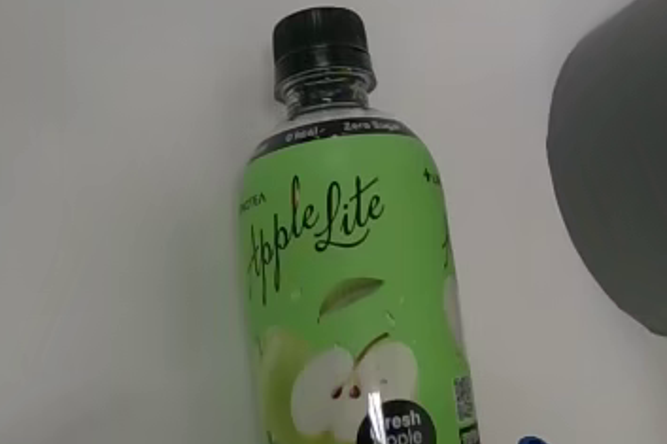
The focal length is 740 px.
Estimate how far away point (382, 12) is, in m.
0.293
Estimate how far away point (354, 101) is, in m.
0.224
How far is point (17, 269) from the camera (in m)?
0.218
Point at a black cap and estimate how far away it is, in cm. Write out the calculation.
Position in the image: (318, 36)
Edges: (274, 54), (367, 46)
Size in pixels = sqrt((367 - 274)**2 + (54 - 46)**2) = 93 px
Actual size ~ 2.8 cm
Distance from the camera = focal length * actual size / size in pixels = 740 * 2.8 / 93 = 22.3 cm
